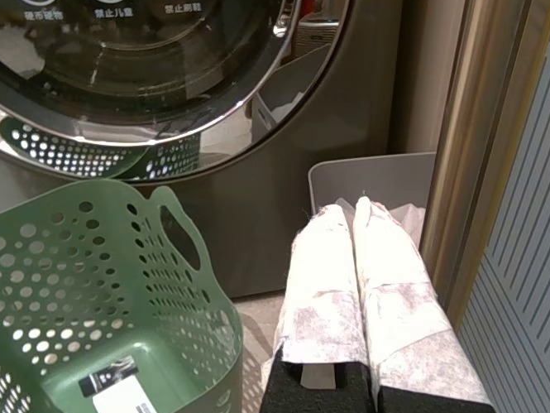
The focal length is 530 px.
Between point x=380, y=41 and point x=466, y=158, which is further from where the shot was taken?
point x=380, y=41
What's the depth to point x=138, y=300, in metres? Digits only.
0.849
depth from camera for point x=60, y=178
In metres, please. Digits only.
0.739
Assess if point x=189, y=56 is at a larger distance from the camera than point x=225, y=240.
no
